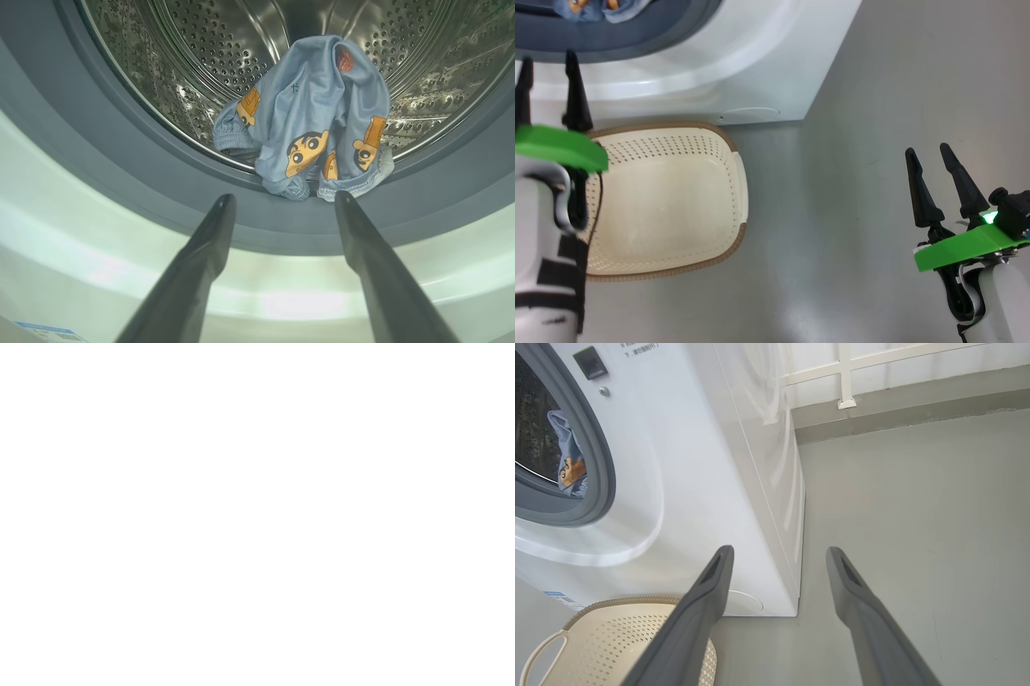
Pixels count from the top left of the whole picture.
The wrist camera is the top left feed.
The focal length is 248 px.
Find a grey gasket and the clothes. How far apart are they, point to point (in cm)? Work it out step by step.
Grey gasket: at (119, 170), depth ≈ 12.9 cm
Clothes: at (318, 124), depth ≈ 17.3 cm
Offset in the image plane ≈ 11.3 cm
Depth offset = 17.3 - 12.9 = 4.4 cm
Total distance = sqrt(offset in the image plane^2 + depth offset^2) = sqrt(11.3^2 + 4.4^2) = 12.1 cm
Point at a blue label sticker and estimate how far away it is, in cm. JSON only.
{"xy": [48, 329], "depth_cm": 22.6}
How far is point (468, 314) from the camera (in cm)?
20.6
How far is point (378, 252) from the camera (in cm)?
7.1
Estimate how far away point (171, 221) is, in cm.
14.8
